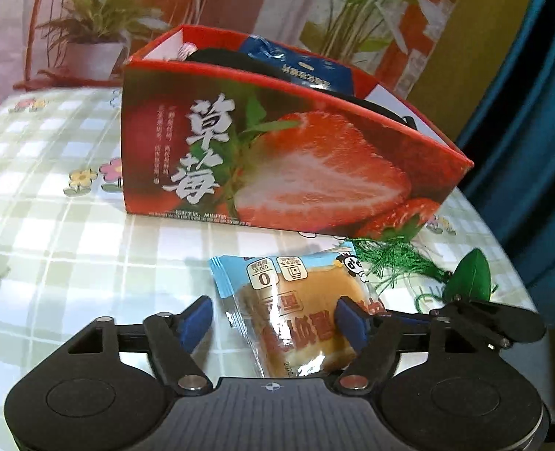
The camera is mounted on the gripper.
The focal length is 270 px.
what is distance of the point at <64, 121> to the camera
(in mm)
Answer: I'd say 264 mm.
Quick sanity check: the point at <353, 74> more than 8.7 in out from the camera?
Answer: Yes
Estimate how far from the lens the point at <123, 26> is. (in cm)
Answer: About 37.4 cm.
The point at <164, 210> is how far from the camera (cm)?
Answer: I'd estimate 20.8 cm.
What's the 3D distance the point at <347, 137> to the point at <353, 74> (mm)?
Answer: The distance is about 244 mm.
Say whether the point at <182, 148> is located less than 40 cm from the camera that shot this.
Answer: Yes
